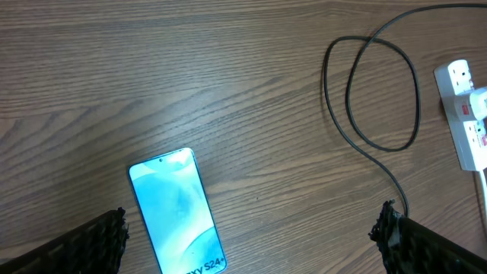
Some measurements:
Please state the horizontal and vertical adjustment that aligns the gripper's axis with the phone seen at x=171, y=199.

left: 8.3 cm / down: 11.6 cm

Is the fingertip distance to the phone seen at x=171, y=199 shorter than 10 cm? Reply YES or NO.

NO

